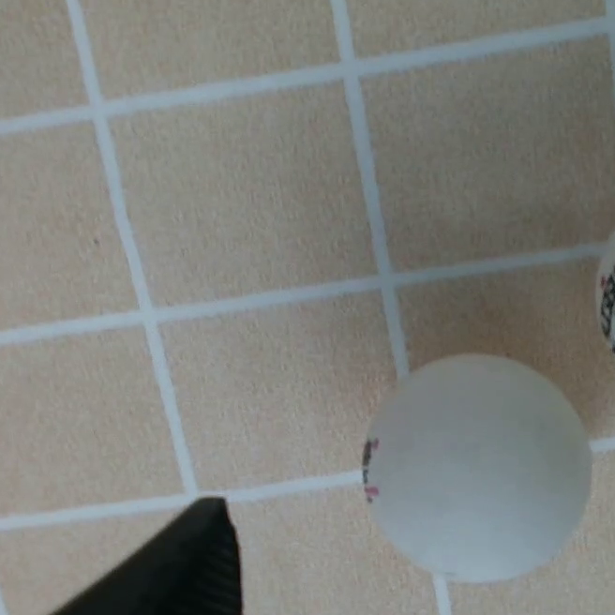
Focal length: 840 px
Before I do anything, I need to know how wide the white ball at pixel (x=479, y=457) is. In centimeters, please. 3.8 cm
